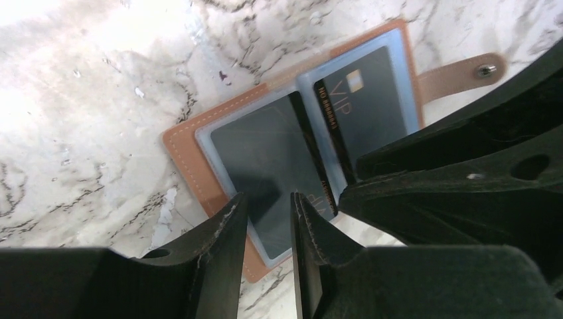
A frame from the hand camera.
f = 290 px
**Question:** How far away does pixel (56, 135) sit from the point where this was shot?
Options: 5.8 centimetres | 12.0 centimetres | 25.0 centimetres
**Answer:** 12.0 centimetres

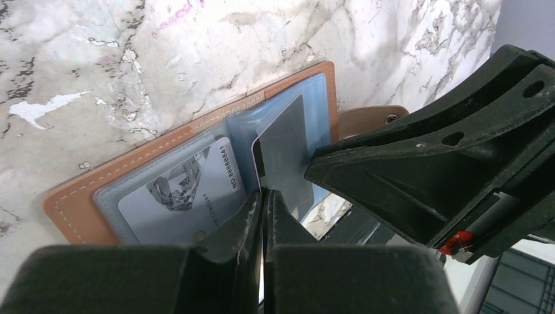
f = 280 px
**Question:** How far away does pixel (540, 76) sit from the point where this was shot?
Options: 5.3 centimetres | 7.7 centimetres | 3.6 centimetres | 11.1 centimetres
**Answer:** 11.1 centimetres

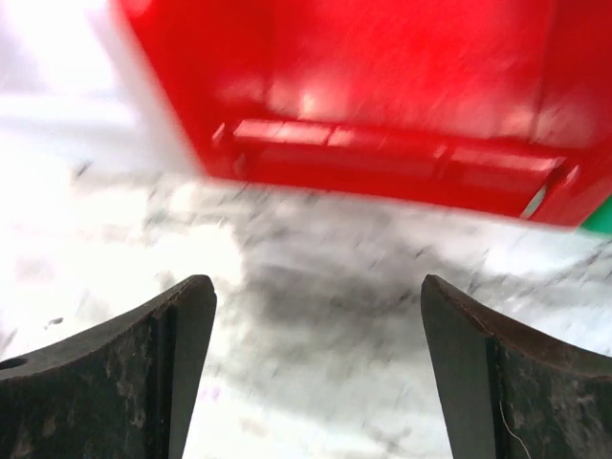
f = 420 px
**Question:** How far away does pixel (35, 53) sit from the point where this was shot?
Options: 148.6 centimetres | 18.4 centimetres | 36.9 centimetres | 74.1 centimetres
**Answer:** 18.4 centimetres

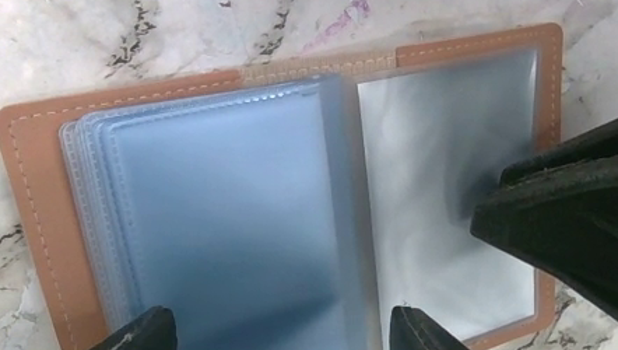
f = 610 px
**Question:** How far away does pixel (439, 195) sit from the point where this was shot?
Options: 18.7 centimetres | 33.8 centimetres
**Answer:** 18.7 centimetres

